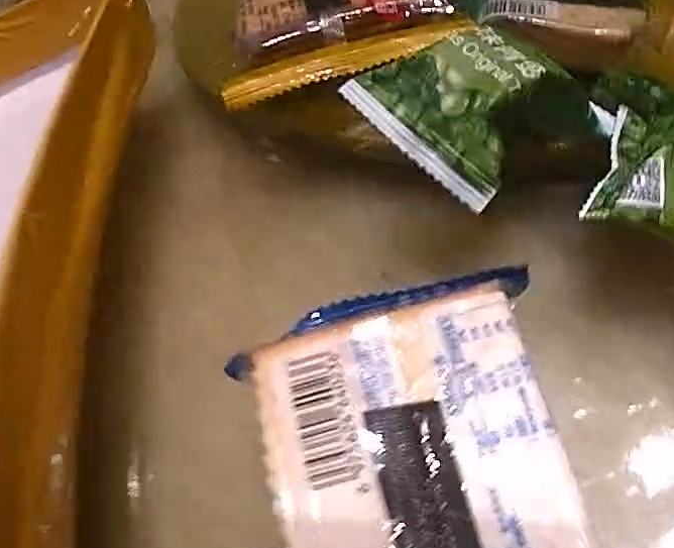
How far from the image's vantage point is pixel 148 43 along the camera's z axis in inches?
9.57

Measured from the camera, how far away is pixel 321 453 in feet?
0.36

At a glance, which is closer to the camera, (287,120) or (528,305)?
(528,305)

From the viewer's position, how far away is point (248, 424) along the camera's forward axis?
6.95 inches

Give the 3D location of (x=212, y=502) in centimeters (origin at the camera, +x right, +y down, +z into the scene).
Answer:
(-3.7, 6.2, 16.5)

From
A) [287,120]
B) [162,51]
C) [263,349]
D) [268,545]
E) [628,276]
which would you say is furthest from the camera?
[162,51]

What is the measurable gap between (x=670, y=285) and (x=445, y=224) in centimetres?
7.5

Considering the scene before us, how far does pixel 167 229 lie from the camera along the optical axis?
0.23 m

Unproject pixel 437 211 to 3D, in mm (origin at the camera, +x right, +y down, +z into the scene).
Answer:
(33, -21, 206)

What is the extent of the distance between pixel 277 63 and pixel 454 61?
0.216ft

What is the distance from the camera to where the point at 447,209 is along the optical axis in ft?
0.67

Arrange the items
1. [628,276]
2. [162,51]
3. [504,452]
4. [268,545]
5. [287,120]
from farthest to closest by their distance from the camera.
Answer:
[162,51] > [287,120] > [628,276] > [268,545] > [504,452]

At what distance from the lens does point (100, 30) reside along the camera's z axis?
0.20 meters

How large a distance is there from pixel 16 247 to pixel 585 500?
6.14 inches

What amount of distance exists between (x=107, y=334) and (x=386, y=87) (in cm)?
12.6

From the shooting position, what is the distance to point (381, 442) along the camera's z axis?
0.11 metres

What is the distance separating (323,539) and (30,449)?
0.233 feet

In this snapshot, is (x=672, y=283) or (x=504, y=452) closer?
(x=504, y=452)

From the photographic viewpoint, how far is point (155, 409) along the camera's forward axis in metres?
0.19

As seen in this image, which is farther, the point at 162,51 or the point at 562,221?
the point at 162,51

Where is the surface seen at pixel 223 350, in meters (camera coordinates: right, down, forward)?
(-0.036, 0.023, 0.193)

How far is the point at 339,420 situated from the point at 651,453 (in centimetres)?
8.9

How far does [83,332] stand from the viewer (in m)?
0.16
